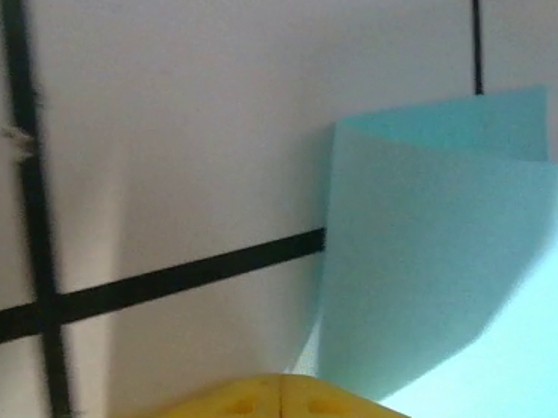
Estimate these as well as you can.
Would you say the point at 534,112 is behind the point at 128,109, depth-wise, from the camera's view?
yes
does the camera sit more than 0.054 m from the point at 45,77
yes
Which is nearer in depth, the point at 106,239 or the point at 282,287?
point at 106,239
